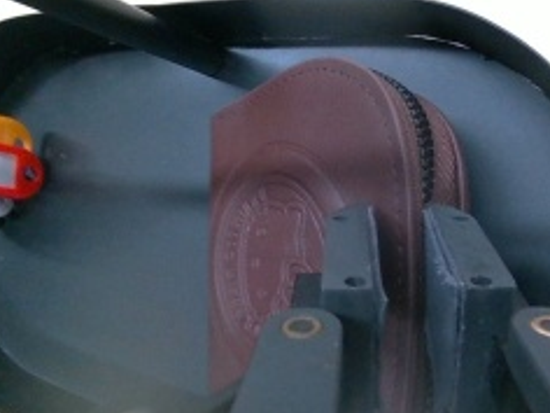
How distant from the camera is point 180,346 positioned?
0.647 feet

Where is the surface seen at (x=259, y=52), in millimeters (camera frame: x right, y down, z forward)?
(-5, -55, 185)

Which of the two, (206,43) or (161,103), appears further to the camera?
(161,103)

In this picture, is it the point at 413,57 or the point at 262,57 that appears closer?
the point at 413,57

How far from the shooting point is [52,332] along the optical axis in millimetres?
238

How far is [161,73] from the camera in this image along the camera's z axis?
0.692ft

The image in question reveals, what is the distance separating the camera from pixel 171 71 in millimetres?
208

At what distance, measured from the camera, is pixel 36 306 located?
0.245m

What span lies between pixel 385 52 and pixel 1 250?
206 mm

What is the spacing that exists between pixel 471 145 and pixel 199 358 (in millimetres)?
123

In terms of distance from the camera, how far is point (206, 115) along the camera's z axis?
0.197 metres

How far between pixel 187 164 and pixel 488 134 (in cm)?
11.2

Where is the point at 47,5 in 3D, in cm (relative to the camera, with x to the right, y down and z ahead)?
(-6.0, -5.3, 14.6)

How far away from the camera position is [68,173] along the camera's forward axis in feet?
0.783

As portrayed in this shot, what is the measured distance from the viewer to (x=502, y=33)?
0.380ft

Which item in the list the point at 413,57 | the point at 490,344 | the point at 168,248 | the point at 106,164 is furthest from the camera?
the point at 106,164
